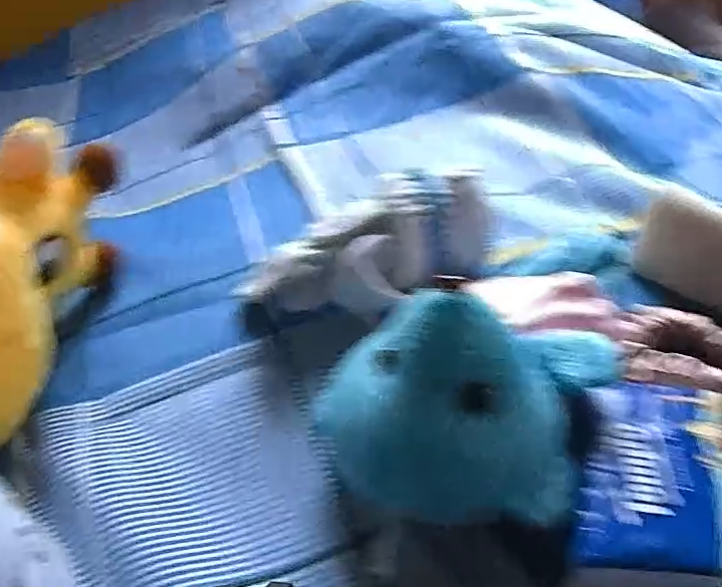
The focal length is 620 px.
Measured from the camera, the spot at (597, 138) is 35.8 cm away.
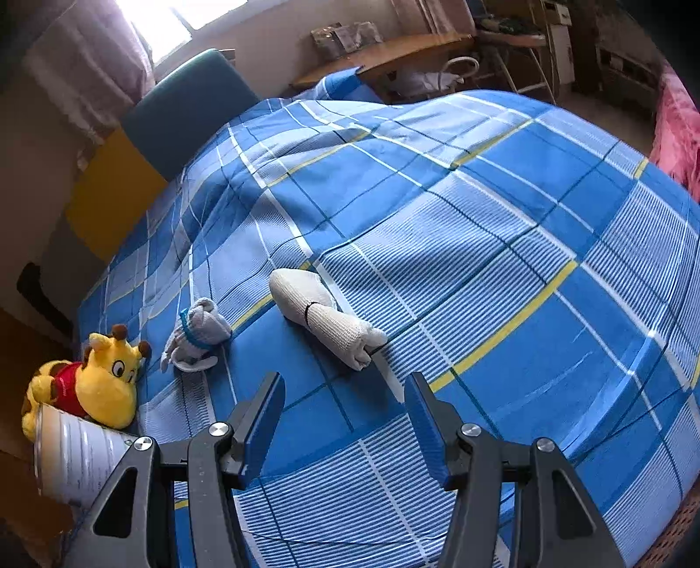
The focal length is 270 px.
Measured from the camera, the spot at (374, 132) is 31.9 cm away.
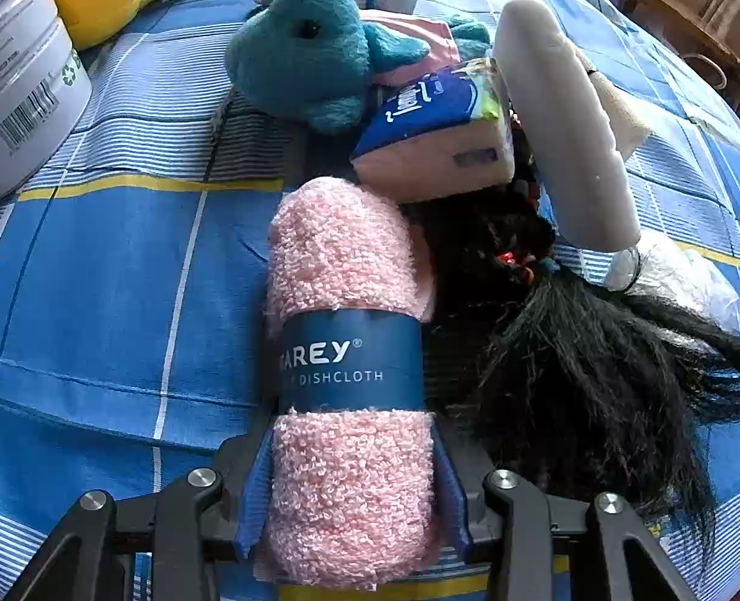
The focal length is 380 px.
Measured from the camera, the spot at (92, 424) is 10.4 cm away.
